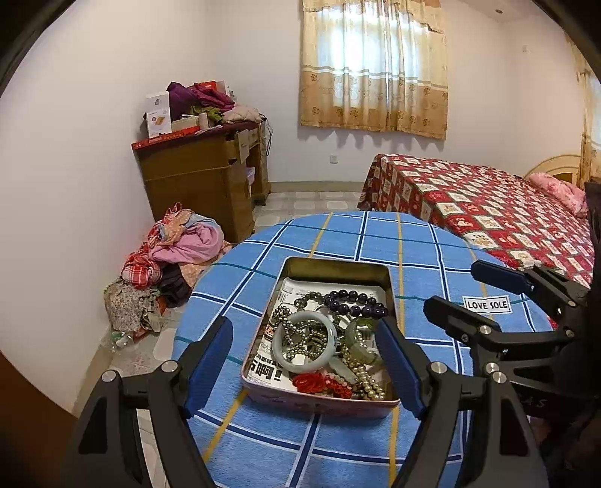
Quick one: depth of pixel [272, 294]? 27.1 cm
From this vantage point, how far off is the tangled jewelry at [323, 338]? 24.3 cm
Which sits further from the lens, pixel [194, 399] or pixel [350, 253]? pixel [350, 253]
Distance of pixel [311, 404] relative to the blue table at [425, 244]? 37.2 cm
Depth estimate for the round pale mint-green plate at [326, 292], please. I can't spot any round pale mint-green plate.
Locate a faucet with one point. I'd need a view that shows the faucet, and this one doesn't.
